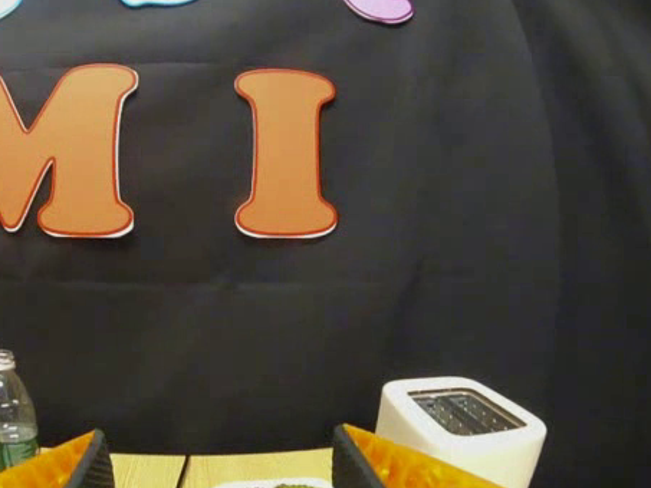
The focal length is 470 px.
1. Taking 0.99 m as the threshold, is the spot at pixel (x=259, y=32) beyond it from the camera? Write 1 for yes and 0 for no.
0
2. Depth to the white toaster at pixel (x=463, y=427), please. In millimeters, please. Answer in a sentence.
Along the camera's viewing axis, the white toaster at pixel (x=463, y=427) is 360 mm out.
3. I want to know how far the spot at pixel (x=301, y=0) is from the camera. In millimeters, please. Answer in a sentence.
Measured from the camera, the spot at pixel (x=301, y=0) is 719 mm away.
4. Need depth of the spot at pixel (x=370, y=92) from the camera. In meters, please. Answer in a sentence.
Seen from the camera, the spot at pixel (x=370, y=92) lies at a depth of 0.751 m.
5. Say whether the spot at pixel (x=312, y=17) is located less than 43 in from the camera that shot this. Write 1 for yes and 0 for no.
1
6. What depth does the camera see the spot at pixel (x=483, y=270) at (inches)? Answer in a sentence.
The spot at pixel (x=483, y=270) is at a depth of 31.0 in.
